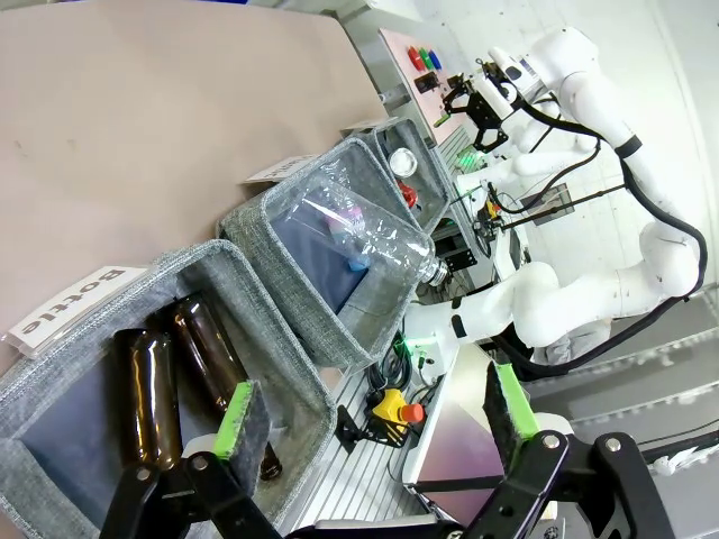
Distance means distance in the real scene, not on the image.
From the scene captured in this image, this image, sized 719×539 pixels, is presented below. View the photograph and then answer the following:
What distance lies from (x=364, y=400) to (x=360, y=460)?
0.129m

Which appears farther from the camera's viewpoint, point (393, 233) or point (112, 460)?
point (393, 233)

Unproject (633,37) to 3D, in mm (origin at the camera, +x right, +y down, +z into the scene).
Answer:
(1962, -1712, 2092)

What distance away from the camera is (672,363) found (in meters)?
2.460

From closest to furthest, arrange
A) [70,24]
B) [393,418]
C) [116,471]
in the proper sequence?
1. [116,471]
2. [70,24]
3. [393,418]

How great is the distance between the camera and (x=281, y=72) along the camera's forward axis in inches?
25.27

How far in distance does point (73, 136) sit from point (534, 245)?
3.315 meters

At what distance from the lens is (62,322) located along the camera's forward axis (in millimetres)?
219

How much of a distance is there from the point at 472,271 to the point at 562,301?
4.501 feet

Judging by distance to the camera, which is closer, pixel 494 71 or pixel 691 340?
pixel 494 71

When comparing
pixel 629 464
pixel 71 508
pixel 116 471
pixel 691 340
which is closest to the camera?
pixel 629 464

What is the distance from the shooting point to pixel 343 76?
2.795ft

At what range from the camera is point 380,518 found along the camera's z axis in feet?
2.377

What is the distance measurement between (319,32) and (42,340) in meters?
0.873

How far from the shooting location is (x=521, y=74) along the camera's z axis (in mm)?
633

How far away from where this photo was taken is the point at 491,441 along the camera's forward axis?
103.0 cm

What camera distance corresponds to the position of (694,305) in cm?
267.2

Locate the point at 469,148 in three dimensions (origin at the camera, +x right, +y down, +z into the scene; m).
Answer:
(0.649, -0.757, 2.302)

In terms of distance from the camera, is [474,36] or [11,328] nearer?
[11,328]

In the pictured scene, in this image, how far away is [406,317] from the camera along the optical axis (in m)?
1.018

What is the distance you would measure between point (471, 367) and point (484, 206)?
116.4 cm

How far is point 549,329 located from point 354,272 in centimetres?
45.1

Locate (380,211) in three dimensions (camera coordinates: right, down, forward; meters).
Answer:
(0.027, -0.088, 0.561)
